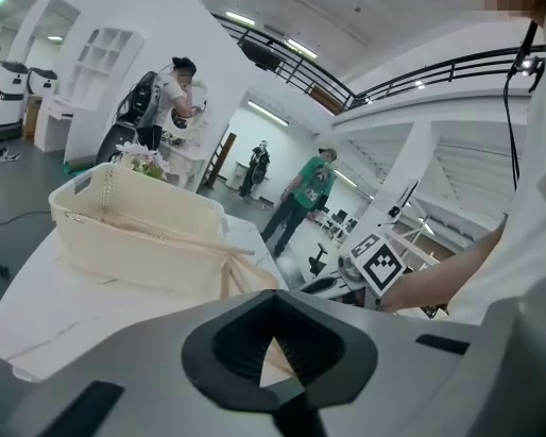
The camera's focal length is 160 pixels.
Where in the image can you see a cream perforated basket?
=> column 134, row 224
